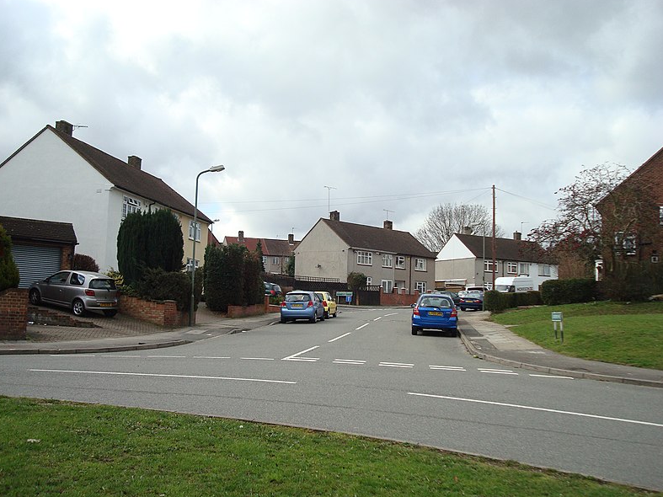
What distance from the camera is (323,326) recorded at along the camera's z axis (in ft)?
88.0

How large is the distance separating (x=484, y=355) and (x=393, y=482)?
39.8 feet

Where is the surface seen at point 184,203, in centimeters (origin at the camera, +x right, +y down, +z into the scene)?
(-1101, -336, 4342)

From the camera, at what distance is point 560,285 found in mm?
30862

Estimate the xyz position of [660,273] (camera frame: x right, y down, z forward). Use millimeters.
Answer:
(15113, 1145, 26839)

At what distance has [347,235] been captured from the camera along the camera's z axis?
63190 millimetres

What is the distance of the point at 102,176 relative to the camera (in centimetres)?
3124

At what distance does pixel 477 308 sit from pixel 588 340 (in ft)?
86.5

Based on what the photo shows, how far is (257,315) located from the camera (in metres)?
32.0

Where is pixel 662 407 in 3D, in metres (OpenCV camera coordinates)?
(5.40, 2.59, 9.53)

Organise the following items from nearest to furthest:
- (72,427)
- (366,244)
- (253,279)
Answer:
(72,427), (253,279), (366,244)

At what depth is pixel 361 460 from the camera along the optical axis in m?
5.44

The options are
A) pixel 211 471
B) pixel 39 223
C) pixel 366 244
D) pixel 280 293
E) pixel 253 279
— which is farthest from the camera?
pixel 366 244

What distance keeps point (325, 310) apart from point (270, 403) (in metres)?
24.0

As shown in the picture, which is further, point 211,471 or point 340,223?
point 340,223

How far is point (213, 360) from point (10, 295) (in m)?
6.84

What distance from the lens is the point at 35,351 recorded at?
14.3 metres

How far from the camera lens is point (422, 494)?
4551 mm

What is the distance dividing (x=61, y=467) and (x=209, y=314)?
24861mm

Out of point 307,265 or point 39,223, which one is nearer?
point 39,223

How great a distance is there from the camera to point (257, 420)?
23.6 ft

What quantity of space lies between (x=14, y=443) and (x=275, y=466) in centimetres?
241
